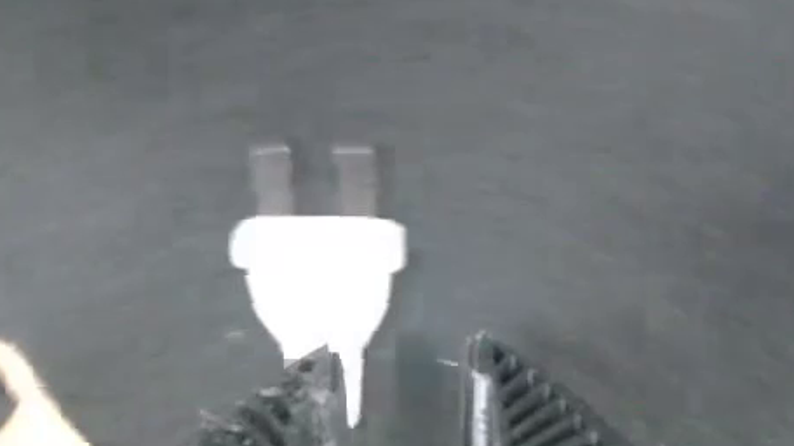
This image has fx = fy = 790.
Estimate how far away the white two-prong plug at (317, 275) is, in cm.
13.5
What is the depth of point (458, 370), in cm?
14.8
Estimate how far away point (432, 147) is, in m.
0.130
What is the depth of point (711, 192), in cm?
13.3
